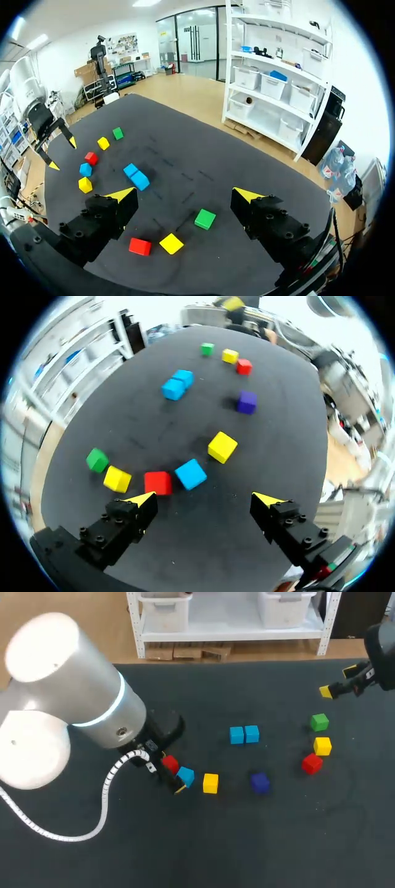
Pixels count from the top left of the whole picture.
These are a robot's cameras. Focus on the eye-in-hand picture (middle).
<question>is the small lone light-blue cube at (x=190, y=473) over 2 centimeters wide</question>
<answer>Yes</answer>
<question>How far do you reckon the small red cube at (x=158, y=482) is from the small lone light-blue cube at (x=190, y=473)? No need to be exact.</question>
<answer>4 centimeters</answer>
